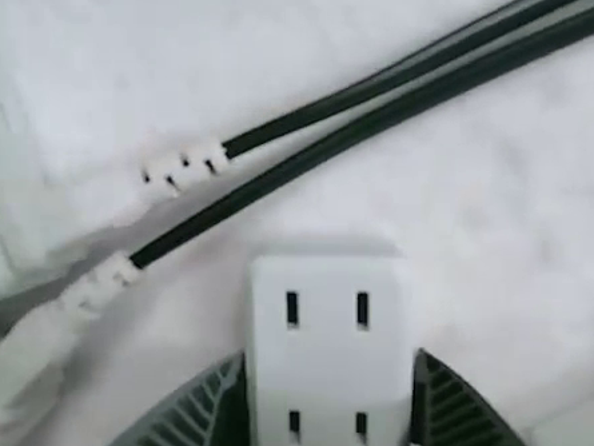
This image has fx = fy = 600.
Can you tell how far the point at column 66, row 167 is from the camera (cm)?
Close to 11.9 centimetres.
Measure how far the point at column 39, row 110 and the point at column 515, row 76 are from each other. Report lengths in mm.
They're about 89 millimetres apart.
